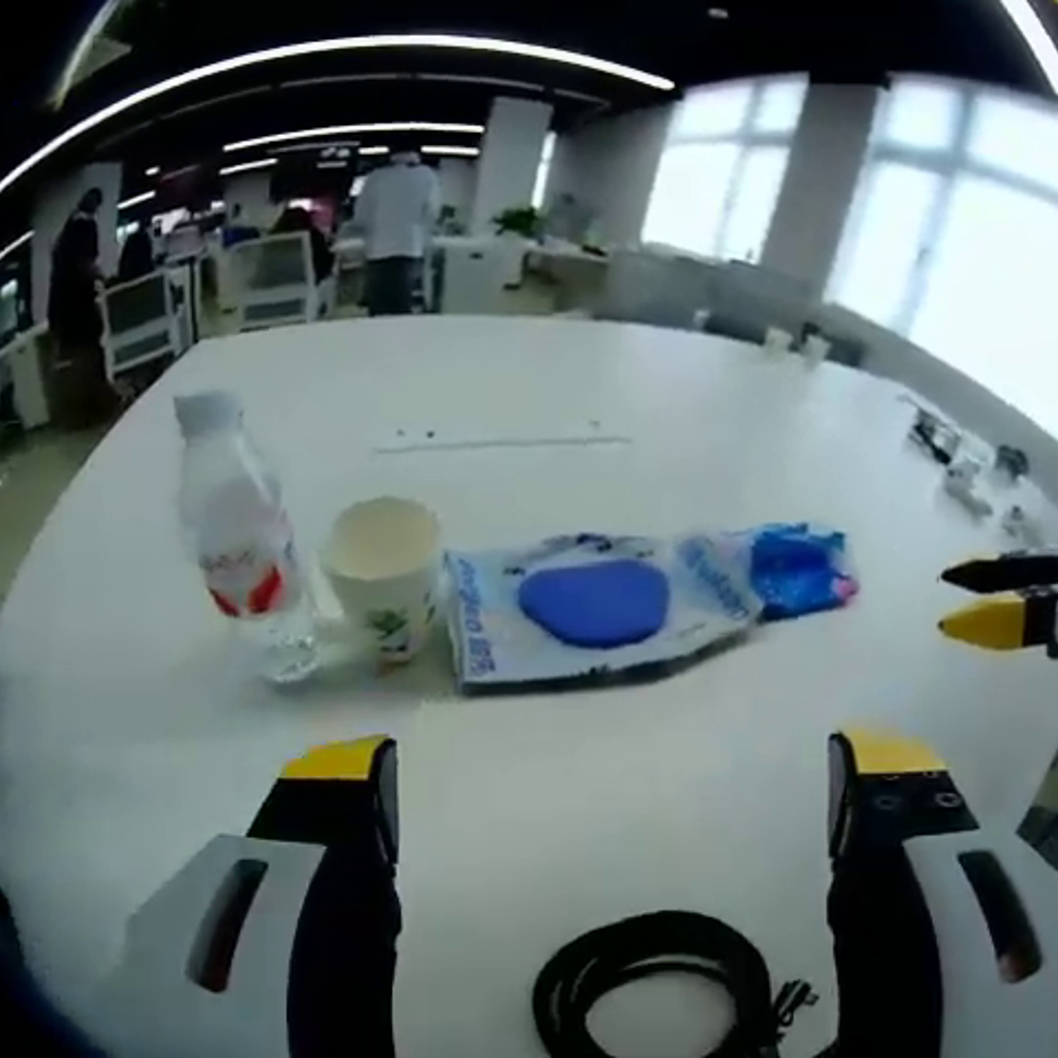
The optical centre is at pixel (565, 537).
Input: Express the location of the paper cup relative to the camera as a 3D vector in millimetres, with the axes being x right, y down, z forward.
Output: (-108, 16, 221)
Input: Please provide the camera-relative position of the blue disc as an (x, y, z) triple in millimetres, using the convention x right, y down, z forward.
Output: (-3, 40, 315)
